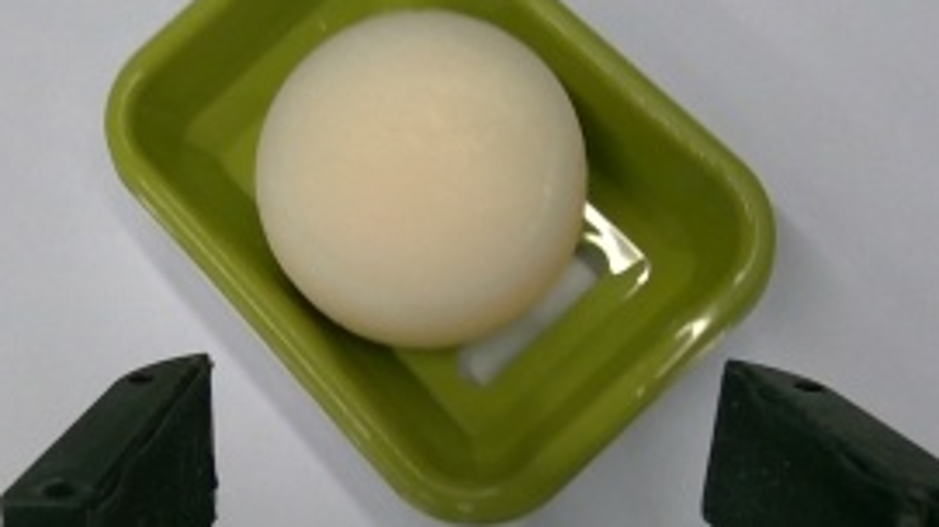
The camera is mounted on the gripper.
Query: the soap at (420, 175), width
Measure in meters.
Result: 0.079 m
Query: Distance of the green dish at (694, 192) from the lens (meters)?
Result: It's 0.155 m away.
